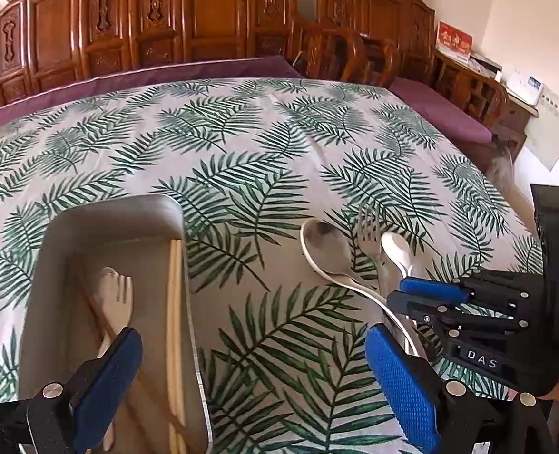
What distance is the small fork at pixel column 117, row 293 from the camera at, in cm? It's 19.9 cm away.
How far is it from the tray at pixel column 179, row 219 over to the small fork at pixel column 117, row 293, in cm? Estimated: 7.8 cm.
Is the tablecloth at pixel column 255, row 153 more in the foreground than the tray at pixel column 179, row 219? no
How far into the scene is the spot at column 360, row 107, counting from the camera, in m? Roughly 0.561 m.
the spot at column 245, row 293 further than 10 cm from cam yes
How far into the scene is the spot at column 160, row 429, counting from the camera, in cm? Around 15.0 cm.
